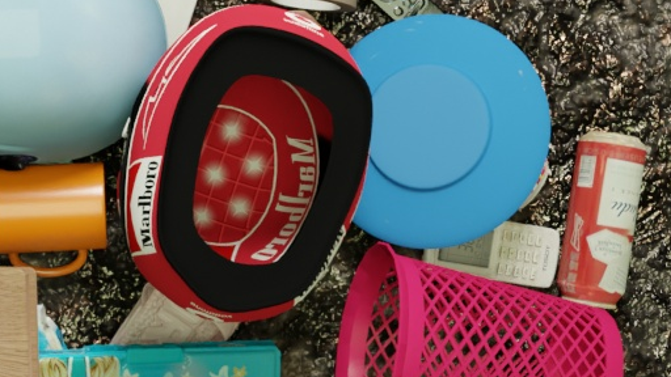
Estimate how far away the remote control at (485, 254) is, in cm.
118.3
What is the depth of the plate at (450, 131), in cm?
111.7
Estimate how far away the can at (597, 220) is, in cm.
118.4
